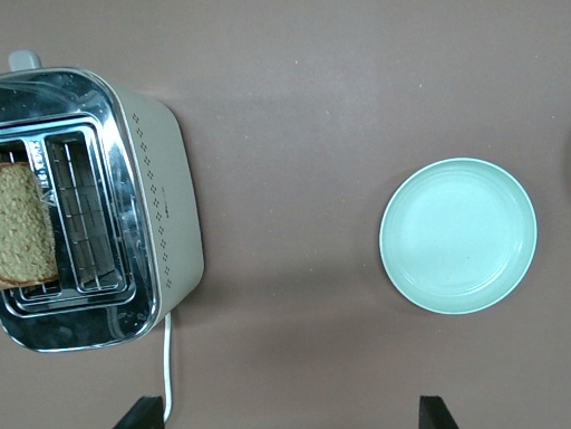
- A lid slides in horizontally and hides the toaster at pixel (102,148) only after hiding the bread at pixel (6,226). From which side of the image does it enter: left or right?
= left
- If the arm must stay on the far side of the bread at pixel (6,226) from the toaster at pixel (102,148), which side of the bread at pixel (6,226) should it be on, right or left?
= left
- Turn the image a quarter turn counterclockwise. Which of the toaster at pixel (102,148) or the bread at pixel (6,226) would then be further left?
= the toaster
